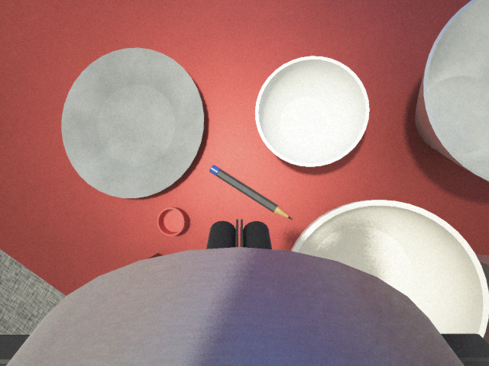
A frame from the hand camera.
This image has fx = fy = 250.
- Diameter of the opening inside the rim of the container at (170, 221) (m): 0.028
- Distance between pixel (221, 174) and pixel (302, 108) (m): 0.115
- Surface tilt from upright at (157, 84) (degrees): 65
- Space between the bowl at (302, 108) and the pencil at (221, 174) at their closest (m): 0.049
